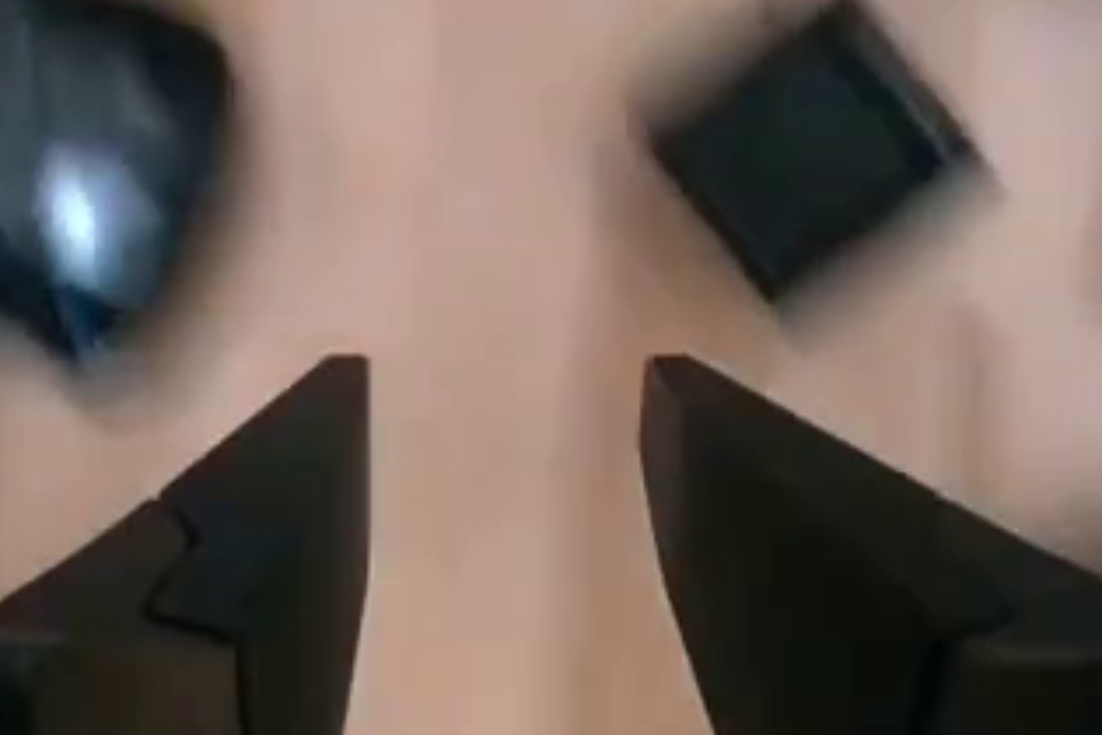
Is the breadth of the small square glossy black dish at (x=809, y=148) smaller than 1 in? Format: JSON
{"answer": false}
Can you tell how far the small square glossy black dish at (x=809, y=148) is from the camera (inches)? No need to be exact. Format: JSON
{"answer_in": 10}
What distance separates the rounded glossy black dish at (x=43, y=162) from the camera (inches)? No need to be exact. Format: JSON
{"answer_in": 10}
